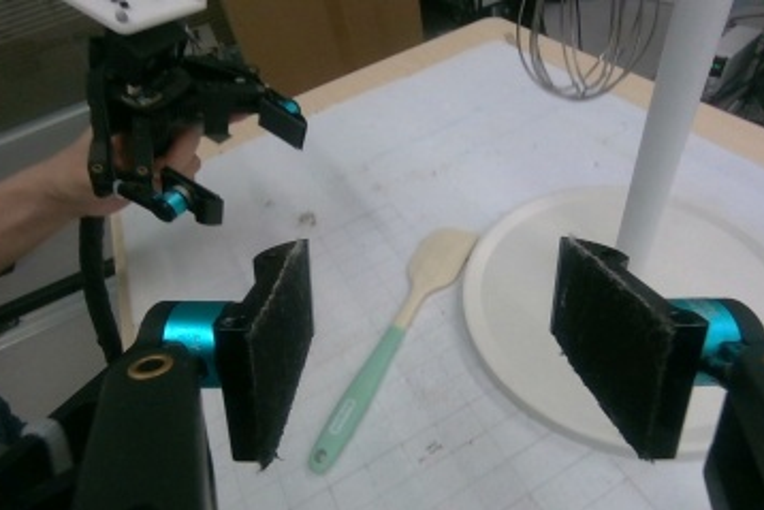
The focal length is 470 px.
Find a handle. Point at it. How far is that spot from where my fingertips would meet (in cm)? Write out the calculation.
Where the fingertips would meet: pixel (423, 281), depth ≈ 11.2 cm
Handle: pixel (346, 415), depth ≈ 28.4 cm
Ahead = object depth - fingertip depth = 28.4 - 11.2 = 17.2 cm
Right of the fingertips ≈ -3.3 cm
Down from the fingertips ≈ 9.2 cm
Straight-line distance = √(ahead² + right² + down²) = √(17.2² + (-3.3)² + 9.2²) = 19.8 cm
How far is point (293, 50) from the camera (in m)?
1.78
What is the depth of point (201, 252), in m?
0.43
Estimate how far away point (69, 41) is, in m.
2.08
